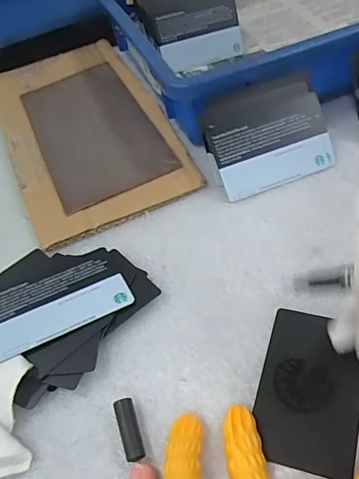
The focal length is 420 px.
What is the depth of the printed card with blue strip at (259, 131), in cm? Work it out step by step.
Edge pixels: (208, 155), (322, 113)
Actual span ≈ 9.2 cm
Apparent span = √((322 - 208)² + (155 - 113)²) = 121 px
Depth = focal length · actual span / apparent span = 420 · 9.2 / 121 = 31.9 cm
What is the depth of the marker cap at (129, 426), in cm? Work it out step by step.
Edge pixels: (121, 398), (138, 462)
Actual span ≈ 3.3 cm
Apparent span = √((138 - 121)² + (462 - 398)²) = 66 px
Depth = focal length · actual span / apparent span = 420 · 3.3 / 66 = 21.0 cm
